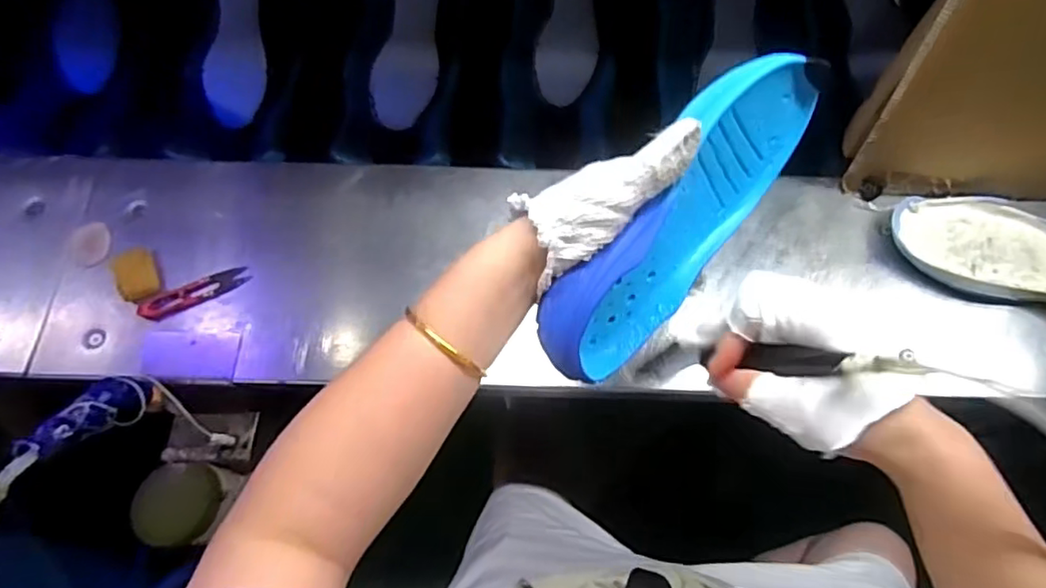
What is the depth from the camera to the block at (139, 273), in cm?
61.8
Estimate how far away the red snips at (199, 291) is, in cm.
60.9
